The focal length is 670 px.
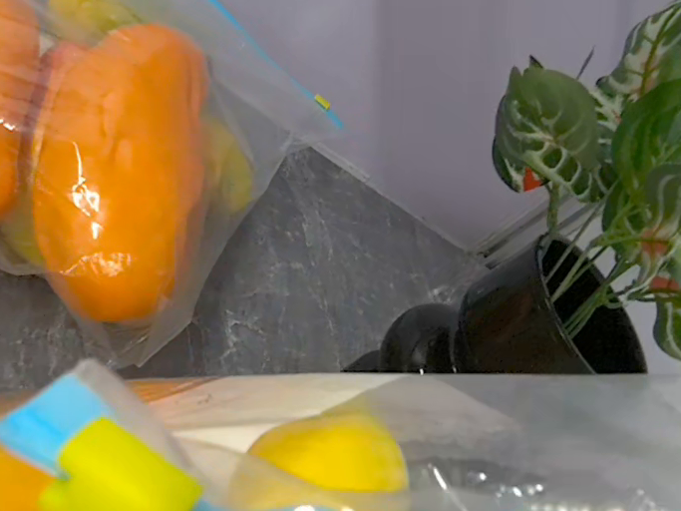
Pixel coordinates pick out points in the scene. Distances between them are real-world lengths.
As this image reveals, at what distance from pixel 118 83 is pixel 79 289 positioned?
0.096 m

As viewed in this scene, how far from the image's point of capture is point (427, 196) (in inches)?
26.80

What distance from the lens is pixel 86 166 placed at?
0.293 metres

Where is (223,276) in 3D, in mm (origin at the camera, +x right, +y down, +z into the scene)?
(-78, 14, 440)

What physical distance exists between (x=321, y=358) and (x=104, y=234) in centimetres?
21.0

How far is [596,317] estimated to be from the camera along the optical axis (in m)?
0.342

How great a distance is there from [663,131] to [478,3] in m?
0.315

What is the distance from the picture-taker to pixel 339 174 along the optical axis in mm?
600

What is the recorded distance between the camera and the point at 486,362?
0.340 metres

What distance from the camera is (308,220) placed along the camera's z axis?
53.6cm

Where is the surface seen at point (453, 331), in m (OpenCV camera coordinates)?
(0.062, 0.040, 0.373)

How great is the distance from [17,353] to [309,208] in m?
0.273

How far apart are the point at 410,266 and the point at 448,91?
0.146 metres

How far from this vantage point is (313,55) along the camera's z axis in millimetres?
580

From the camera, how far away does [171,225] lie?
11.97 inches

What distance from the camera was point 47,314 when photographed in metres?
0.339

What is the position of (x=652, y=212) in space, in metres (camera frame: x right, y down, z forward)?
(0.122, -0.015, 0.272)
